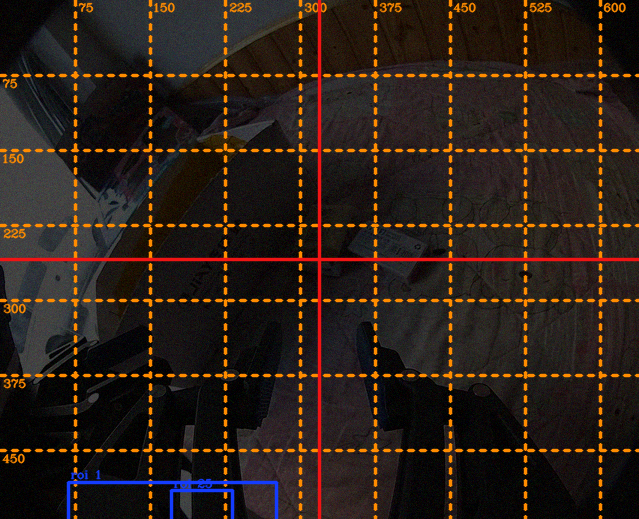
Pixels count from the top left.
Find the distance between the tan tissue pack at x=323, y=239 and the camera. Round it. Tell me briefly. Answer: Maybe 24 cm.
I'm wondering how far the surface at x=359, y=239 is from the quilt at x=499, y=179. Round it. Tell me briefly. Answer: The distance is about 18 cm.
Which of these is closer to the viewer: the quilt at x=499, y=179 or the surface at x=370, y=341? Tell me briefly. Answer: The closer one is the surface at x=370, y=341.
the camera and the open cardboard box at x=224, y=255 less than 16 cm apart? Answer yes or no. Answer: no
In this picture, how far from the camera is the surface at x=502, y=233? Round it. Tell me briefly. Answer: Its depth is about 18 cm.
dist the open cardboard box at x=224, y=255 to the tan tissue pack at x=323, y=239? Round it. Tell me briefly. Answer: Around 10 cm, point to point.
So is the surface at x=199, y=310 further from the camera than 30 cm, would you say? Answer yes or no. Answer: no
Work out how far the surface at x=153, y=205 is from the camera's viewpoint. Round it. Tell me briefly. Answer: The camera is 33 cm from the surface at x=153, y=205.
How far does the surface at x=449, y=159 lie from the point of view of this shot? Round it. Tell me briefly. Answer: Close to 25 cm.
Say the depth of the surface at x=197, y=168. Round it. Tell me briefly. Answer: The surface at x=197, y=168 sits about 36 cm away.
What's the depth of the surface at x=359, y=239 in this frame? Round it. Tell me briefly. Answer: Approximately 23 cm.
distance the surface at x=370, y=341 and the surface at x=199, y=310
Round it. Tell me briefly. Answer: It comes to 19 cm.
